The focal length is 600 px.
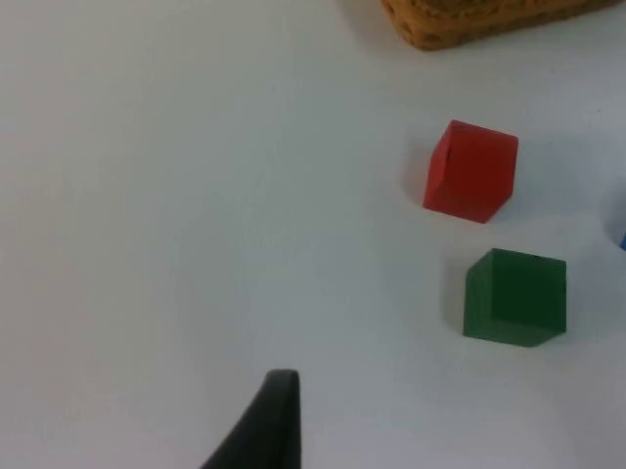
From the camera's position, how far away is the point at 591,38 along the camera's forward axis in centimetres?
53.3

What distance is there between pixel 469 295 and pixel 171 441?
21.9 cm

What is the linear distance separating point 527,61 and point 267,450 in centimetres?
50.5

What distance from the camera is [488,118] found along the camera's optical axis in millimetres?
487

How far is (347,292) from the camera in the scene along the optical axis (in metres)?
0.418

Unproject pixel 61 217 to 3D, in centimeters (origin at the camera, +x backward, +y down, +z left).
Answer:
(-41.1, -1.9, 17.4)

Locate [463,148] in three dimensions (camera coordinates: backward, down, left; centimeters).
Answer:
(-41.5, -6.7, -10.1)

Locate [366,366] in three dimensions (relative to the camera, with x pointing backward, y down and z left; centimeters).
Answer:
(-40.1, 8.1, -3.3)

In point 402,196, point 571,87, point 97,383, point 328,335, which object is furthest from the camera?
point 571,87

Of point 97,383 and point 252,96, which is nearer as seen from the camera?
point 97,383

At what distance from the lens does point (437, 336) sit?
1.360 ft

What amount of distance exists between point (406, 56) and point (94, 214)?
278 mm

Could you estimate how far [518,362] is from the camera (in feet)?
1.362

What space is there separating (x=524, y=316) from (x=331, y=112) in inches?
8.33

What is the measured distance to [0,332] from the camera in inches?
14.91

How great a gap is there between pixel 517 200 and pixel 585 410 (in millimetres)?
158

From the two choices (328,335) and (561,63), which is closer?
(328,335)

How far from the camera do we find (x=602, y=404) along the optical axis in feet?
1.351

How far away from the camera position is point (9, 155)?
0.423 m

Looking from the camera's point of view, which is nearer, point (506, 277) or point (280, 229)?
point (506, 277)

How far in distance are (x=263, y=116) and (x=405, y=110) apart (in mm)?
113

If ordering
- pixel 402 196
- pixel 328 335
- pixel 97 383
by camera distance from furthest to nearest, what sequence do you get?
pixel 402 196
pixel 328 335
pixel 97 383

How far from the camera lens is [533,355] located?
16.47 inches
